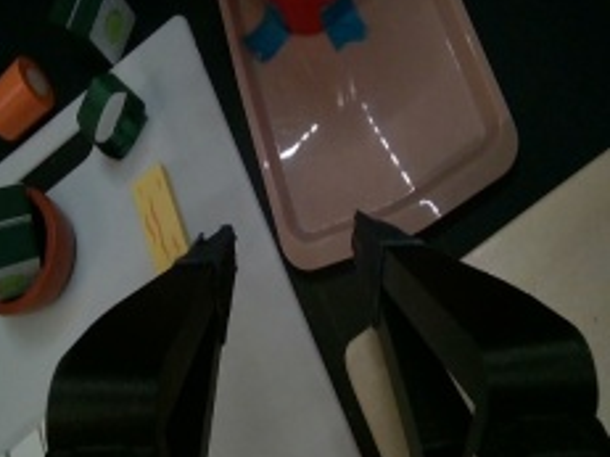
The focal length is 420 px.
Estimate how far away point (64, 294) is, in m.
0.300
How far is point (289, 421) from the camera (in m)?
0.239
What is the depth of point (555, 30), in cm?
25.2
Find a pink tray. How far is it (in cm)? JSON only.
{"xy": [397, 120], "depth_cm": 26.4}
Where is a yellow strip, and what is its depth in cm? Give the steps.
Pixel: (157, 210)
Endpoints: (143, 223), (178, 212)
Apparent span = √((178 − 143)² + (223 − 212)²) = 37 px
Real span ≈ 2.6 cm
Depth = focal length × real span / apparent span = 420 × 2.6 / 37 = 29.5 cm
